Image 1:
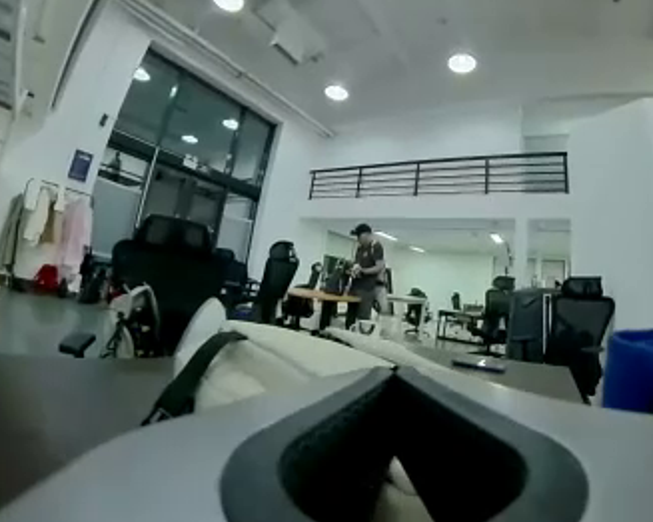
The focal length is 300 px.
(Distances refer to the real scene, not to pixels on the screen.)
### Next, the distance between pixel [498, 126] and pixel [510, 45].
around 1.69 m

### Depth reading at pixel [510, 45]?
around 4.12 m

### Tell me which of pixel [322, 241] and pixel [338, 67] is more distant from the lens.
pixel [322, 241]

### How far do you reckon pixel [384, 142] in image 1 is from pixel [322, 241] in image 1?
around 2.98 m

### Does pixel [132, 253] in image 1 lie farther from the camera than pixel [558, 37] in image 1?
no

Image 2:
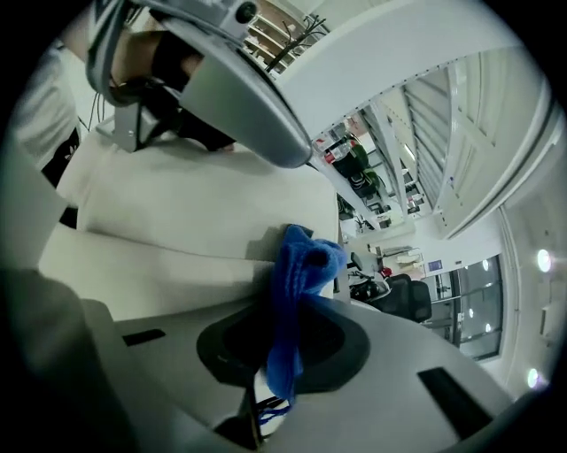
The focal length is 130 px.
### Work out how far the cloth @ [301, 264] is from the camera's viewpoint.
around 0.09 m

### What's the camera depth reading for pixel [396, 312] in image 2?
around 0.75 m

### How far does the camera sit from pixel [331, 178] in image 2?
around 0.85 m

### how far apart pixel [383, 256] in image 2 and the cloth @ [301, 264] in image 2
around 5.43 m

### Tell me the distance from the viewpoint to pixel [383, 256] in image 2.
around 4.16 m

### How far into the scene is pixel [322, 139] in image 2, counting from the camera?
around 0.59 m

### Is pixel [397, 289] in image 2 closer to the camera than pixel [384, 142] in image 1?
yes

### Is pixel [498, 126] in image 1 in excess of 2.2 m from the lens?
yes

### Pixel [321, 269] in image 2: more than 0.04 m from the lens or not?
yes

